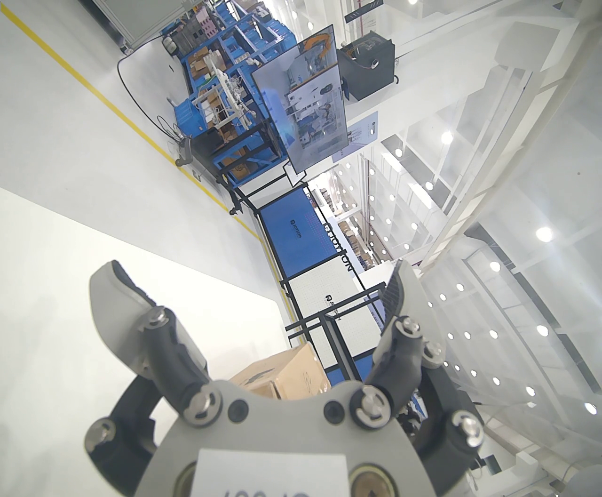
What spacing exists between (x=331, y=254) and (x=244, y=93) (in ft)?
8.463

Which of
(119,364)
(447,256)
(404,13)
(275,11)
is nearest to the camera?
(119,364)

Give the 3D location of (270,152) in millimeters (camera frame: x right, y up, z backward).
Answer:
(-239, 1407, -3141)

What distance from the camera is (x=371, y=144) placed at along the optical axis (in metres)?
3.634

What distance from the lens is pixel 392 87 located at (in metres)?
2.999

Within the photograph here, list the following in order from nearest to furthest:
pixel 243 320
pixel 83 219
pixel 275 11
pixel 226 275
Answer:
pixel 243 320 < pixel 83 219 < pixel 226 275 < pixel 275 11

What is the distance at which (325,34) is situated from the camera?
1828mm

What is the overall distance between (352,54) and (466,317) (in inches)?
229.81

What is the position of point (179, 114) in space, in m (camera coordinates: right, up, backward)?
(-1.338, 1.713, -2.719)

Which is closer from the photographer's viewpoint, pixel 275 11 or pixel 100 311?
pixel 100 311

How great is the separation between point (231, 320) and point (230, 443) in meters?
0.559

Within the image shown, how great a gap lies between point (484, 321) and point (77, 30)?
7.502 meters

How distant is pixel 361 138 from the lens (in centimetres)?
344.2

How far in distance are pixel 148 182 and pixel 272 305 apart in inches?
55.84

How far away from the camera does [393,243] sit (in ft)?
18.473

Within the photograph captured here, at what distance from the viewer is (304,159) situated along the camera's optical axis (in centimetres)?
275.9

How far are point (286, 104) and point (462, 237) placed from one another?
4796mm

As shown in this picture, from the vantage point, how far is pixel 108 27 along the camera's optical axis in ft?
6.795

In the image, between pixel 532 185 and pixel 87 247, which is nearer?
pixel 87 247

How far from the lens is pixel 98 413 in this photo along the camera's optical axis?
23.2cm

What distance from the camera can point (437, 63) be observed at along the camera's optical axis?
2840 mm

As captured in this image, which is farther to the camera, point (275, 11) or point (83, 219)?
point (275, 11)

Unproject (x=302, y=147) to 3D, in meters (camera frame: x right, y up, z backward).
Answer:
(0.174, 1.229, -2.605)
